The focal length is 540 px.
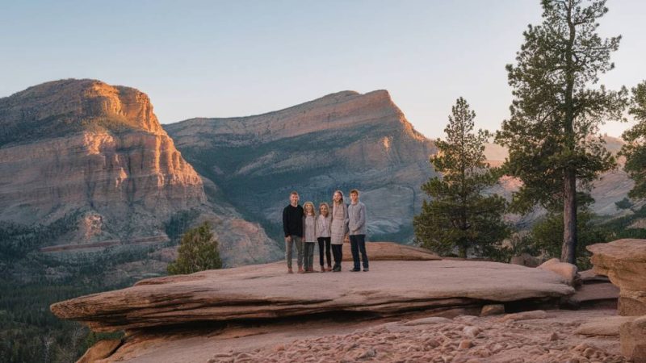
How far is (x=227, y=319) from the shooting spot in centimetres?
1309

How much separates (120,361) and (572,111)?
22615mm

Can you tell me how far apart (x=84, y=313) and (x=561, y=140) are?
2127 centimetres

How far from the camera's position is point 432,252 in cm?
2142

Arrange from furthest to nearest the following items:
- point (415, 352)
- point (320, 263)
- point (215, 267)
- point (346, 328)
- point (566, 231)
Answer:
point (215, 267) → point (566, 231) → point (320, 263) → point (346, 328) → point (415, 352)

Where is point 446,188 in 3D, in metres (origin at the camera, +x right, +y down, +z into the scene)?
(6.79, 0.38, 29.47)

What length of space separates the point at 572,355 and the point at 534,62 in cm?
2123

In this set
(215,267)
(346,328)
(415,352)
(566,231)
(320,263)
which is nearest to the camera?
(415,352)

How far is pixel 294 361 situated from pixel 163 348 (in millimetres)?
5192

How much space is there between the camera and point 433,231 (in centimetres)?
2941

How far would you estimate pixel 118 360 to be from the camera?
1256cm

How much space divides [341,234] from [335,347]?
613cm

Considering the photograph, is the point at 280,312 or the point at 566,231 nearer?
the point at 280,312

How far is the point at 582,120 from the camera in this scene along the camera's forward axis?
25625 millimetres

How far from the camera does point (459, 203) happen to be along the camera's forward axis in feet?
95.1

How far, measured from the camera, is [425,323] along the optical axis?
10469 mm

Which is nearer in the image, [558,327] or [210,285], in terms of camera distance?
[558,327]

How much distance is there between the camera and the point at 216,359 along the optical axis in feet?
31.2

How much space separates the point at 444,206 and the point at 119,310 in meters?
19.7

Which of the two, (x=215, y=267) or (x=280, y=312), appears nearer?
(x=280, y=312)

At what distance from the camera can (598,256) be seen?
497 inches

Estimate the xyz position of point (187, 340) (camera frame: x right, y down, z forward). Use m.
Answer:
(-3.23, 3.80, 12.83)

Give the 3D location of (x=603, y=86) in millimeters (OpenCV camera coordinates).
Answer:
(13000, -4396, 24922)
